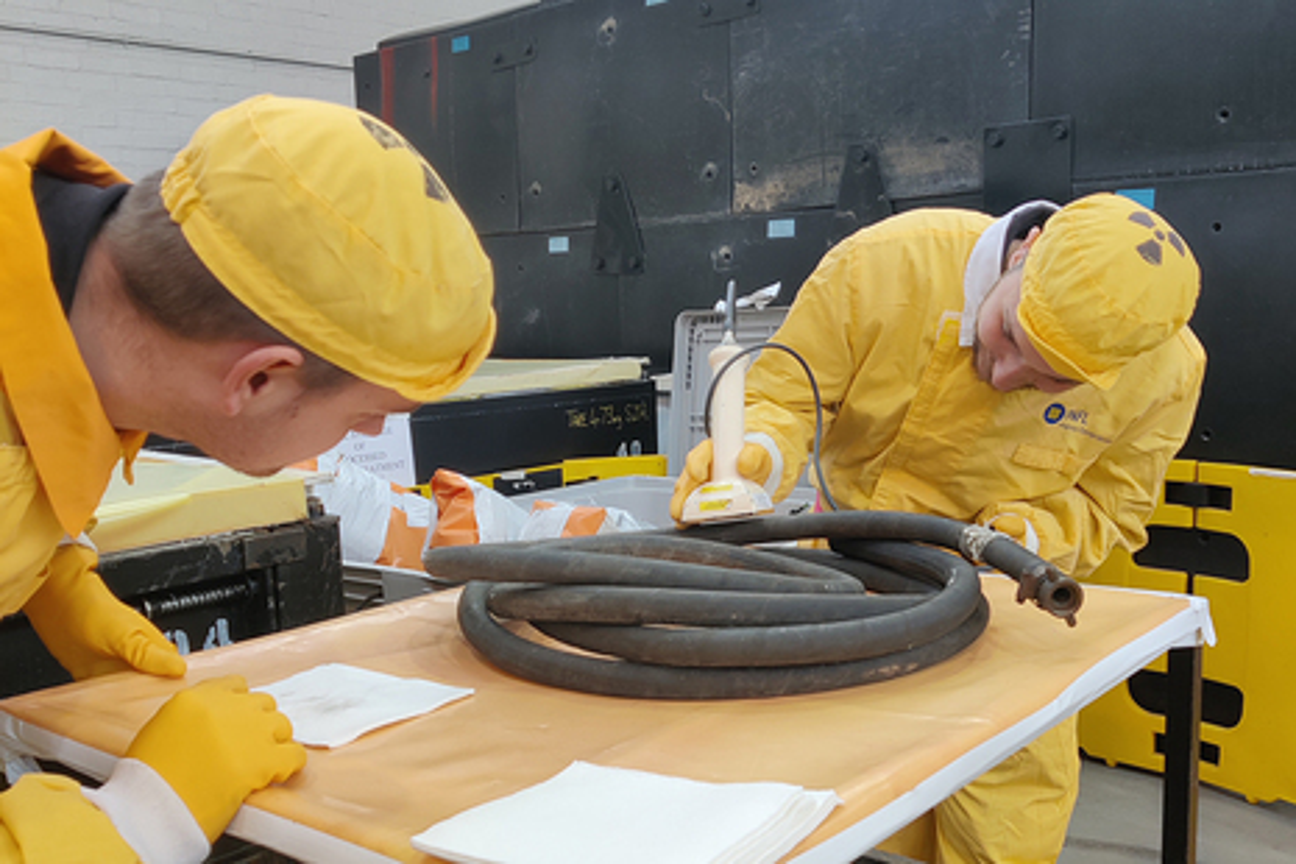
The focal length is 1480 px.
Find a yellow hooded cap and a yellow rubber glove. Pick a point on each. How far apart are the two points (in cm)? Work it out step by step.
Yellow hooded cap: at (338, 241), depth ≈ 125.1 cm
Yellow rubber glove: at (218, 748), depth ≈ 129.2 cm
Offset in the image plane ≈ 45.1 cm
Depth offset = 129.2 - 125.1 = 4.1 cm
Straight-line distance = √(offset in the image plane² + depth offset²) = √(45.1² + 4.1²) = 45.3 cm
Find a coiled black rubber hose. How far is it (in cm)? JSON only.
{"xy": [742, 603], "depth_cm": 149.2}
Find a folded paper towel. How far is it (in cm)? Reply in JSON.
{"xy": [352, 700], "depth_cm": 148.9}
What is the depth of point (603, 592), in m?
1.525
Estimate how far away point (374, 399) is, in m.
1.350
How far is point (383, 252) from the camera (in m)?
1.263
